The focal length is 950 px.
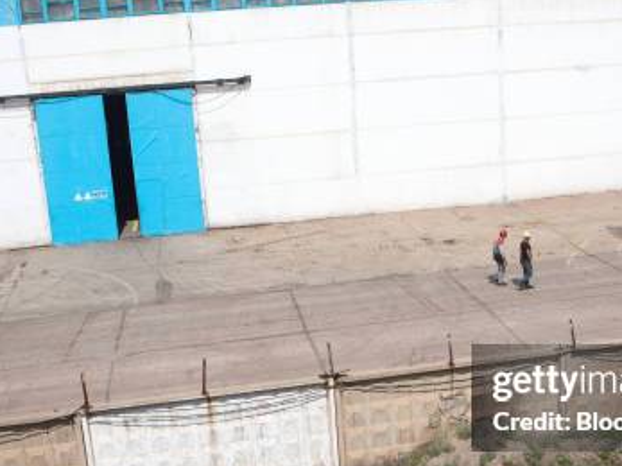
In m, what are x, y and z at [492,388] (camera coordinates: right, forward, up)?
(3.38, 17.42, -2.90)

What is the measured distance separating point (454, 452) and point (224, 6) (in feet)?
64.3

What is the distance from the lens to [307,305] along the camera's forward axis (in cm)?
2403

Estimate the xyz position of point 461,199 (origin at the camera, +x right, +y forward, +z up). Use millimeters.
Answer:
(5427, 33932, 1194)

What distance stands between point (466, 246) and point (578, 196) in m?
7.74

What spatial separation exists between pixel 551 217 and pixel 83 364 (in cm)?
1703

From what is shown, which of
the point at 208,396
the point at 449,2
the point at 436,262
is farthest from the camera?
the point at 449,2

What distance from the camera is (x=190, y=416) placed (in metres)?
16.4

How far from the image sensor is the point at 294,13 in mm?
32189

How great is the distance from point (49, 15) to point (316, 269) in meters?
12.2

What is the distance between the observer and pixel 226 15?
31922 millimetres

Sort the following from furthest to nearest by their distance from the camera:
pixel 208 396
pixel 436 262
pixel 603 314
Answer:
pixel 436 262 → pixel 603 314 → pixel 208 396

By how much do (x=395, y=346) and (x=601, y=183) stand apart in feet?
56.9

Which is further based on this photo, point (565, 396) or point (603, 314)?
point (603, 314)

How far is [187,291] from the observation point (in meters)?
26.4

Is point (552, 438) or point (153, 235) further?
point (153, 235)

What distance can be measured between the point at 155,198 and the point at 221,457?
17.1 metres

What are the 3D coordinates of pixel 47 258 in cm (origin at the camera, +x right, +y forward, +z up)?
(-839, 3083, -85)

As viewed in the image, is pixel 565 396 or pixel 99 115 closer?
pixel 565 396

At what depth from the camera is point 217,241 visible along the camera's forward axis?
31601 mm

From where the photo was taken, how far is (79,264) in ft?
98.3

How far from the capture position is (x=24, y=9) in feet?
102

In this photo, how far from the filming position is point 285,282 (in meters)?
26.4
